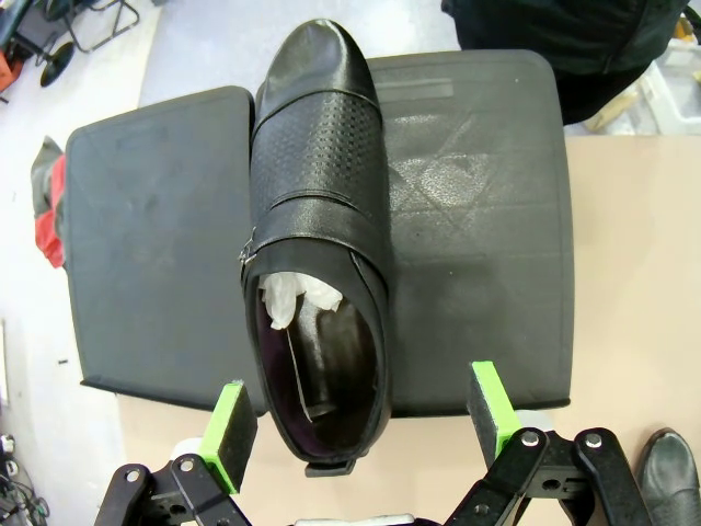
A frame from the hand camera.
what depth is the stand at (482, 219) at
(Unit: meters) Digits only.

0.249

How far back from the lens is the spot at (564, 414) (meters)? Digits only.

0.299

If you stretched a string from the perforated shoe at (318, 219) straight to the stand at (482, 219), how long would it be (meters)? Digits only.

0.123

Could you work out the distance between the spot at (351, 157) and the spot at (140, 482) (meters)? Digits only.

0.175

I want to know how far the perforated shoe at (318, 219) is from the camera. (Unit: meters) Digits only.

0.179

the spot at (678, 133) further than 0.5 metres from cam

Yes.

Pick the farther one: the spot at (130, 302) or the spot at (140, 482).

spot at (130, 302)

